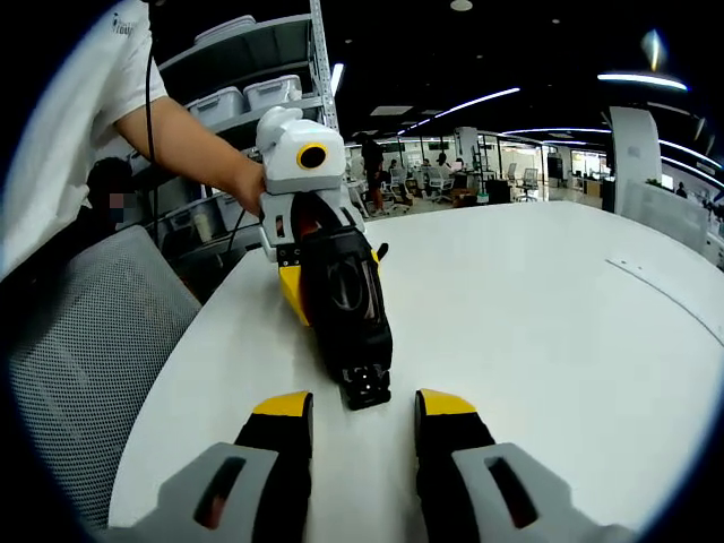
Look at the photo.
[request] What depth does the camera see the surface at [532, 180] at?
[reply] 409.2 centimetres
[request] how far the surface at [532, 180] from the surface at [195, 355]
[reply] 598.0 centimetres
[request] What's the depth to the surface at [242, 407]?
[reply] 12.6 centimetres
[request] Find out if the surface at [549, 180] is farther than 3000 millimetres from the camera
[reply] yes
